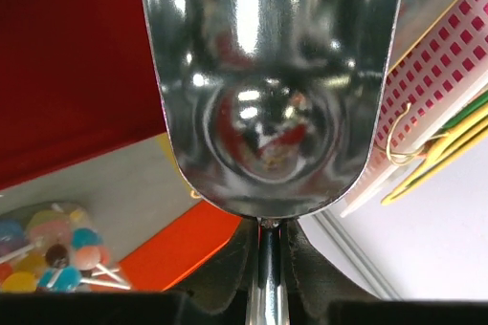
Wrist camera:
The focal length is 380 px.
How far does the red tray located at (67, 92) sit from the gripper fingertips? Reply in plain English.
Looks like 0.085 metres.

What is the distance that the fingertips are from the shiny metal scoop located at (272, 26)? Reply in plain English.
Close to 0.077 metres.

